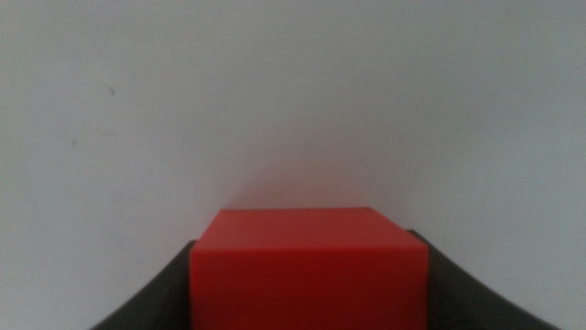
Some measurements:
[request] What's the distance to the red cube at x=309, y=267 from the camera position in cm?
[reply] 9.8 cm
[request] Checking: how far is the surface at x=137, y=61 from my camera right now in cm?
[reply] 13.4 cm
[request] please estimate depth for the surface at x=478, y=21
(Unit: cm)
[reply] 14.9 cm
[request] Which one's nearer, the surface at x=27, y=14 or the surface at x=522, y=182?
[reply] The surface at x=27, y=14
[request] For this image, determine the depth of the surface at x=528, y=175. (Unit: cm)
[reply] 15.7 cm
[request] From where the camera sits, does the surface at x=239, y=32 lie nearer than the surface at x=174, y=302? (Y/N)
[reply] N
